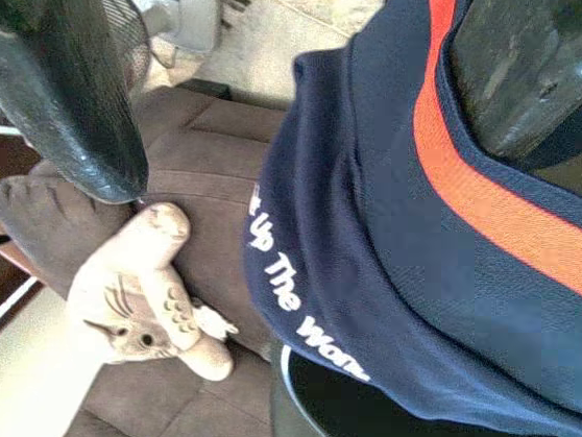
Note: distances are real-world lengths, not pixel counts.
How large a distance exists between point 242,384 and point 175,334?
0.672 ft

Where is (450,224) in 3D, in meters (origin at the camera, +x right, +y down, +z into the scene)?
(0.036, 0.001, 0.095)

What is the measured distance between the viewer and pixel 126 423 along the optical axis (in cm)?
95.5

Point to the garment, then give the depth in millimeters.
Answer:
(409, 277), 118 millimeters

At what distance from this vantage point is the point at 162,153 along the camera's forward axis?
2.467 ft

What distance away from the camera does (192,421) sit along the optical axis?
36.05 inches

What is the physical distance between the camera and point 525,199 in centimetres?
7.8

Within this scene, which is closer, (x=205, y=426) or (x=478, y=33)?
(x=478, y=33)

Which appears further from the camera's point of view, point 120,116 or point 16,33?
point 120,116

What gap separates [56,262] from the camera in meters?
0.745

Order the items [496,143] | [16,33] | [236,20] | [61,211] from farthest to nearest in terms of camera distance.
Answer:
1. [236,20]
2. [61,211]
3. [496,143]
4. [16,33]

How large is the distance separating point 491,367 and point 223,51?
3.015ft

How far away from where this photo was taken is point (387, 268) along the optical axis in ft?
0.418

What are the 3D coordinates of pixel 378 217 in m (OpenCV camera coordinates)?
(0.027, -0.001, 0.130)

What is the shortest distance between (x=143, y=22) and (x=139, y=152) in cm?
70.9

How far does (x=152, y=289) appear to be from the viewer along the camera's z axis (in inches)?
29.14

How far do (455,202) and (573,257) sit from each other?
0.075ft

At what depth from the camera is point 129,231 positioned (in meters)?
0.694
